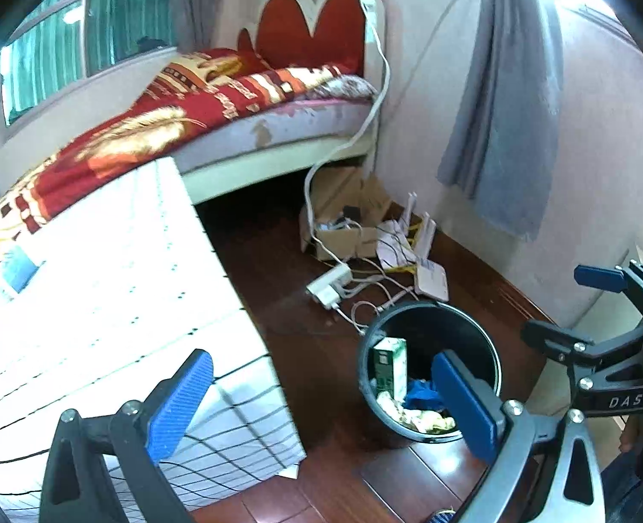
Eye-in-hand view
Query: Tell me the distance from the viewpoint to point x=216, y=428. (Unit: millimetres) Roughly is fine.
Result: 164
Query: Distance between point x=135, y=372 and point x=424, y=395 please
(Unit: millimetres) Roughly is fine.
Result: 438
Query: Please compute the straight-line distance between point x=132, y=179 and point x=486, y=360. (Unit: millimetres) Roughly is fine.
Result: 727
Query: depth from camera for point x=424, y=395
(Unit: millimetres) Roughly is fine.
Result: 396
